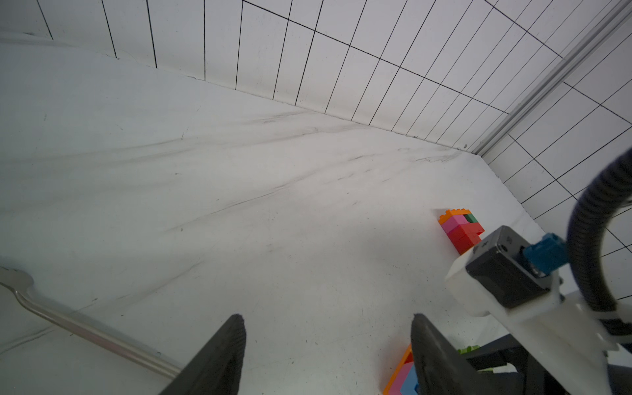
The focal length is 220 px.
The surface at (373, 118) sits 585mm from the camera.
The depth at the surface at (197, 40) is 394mm.
From where the picture was taken, the surface at (436, 319) is about 293mm away.
